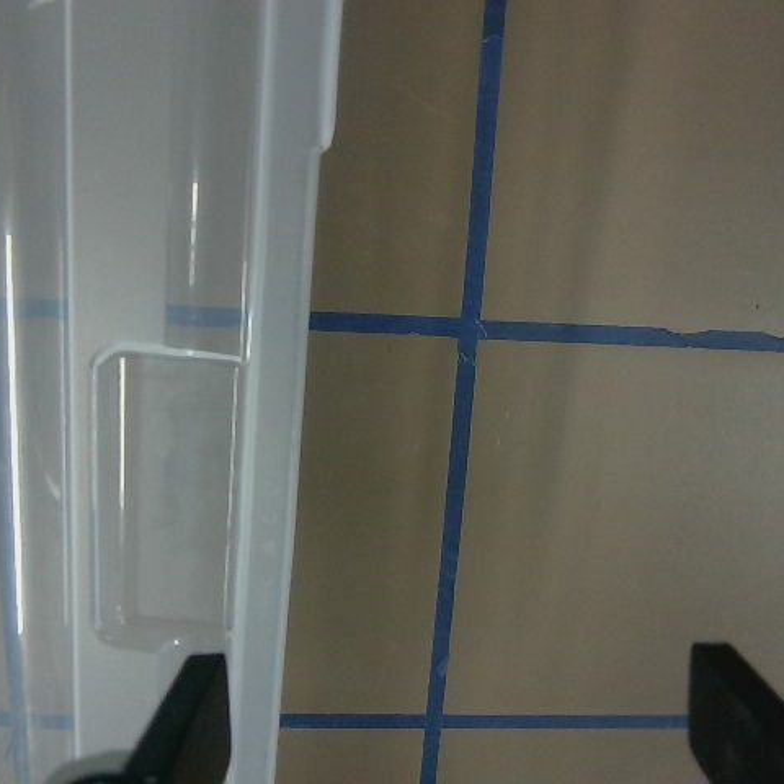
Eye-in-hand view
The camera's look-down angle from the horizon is 73°.
